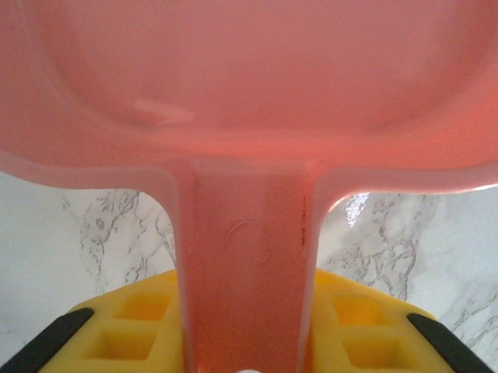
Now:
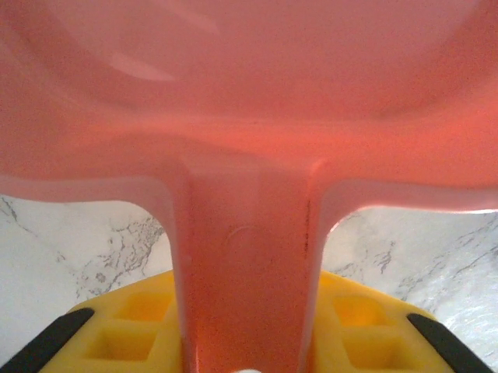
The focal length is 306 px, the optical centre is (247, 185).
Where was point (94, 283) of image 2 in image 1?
[95, 230]
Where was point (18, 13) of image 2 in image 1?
out of view
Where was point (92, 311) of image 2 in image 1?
on the gripper
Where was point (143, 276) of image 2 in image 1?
[136, 218]
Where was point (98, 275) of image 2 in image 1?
[97, 221]
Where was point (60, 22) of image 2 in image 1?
out of view
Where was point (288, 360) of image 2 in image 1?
moved
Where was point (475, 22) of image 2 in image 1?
out of view
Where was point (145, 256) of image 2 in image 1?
[135, 196]
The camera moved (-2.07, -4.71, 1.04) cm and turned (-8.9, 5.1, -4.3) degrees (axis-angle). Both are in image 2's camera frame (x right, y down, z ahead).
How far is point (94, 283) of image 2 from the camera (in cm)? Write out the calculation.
In image 1: (95, 230)
Lens distortion: small
Corrected for the turn = (95, 230) rotated by (8.9, -5.1, 4.3) degrees = (59, 170)
Disparity in y = 170 - 283 = -113 px
Pixels from centre = 170 - 185 = -15 px
Depth = (focal length * move down - pixels from centre * move ahead) / disparity = (306 * (-4.71) - (-15) * 1.04) / (-113) = (-1441.26 - (-15.6)) / (-113) = -1425.66 / (-113) = 12.6 cm
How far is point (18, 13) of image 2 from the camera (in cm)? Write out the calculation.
In image 1: out of view, so can't triangulate
Depth ≈ 7.6 cm
